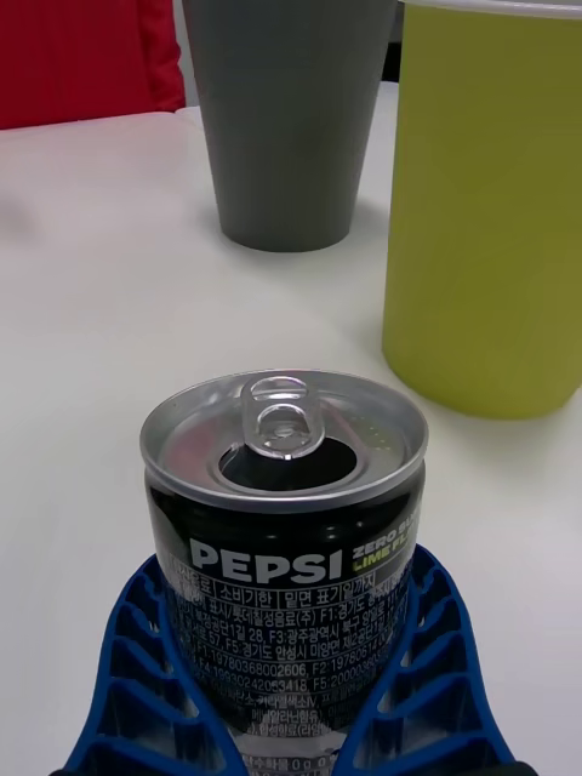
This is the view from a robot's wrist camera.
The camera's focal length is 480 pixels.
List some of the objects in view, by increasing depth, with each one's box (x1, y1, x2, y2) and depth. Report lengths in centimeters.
yellow-green cup: [383, 0, 582, 418]; 28.4 cm
dark gray cup: [184, 0, 395, 252]; 40.2 cm
red chair: [0, 0, 186, 129]; 84.6 cm

